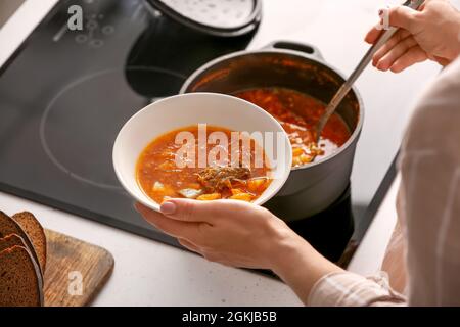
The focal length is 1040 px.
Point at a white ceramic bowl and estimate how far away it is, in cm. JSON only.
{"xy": [194, 115], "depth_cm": 121.1}
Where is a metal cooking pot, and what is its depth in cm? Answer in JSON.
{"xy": [303, 80], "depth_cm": 144.3}
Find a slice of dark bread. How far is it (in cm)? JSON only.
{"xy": [34, 235], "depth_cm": 128.6}
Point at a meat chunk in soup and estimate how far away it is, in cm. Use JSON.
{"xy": [222, 177], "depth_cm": 115.3}
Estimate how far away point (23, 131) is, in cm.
148.8
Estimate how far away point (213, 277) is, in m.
1.323
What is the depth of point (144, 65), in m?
1.598
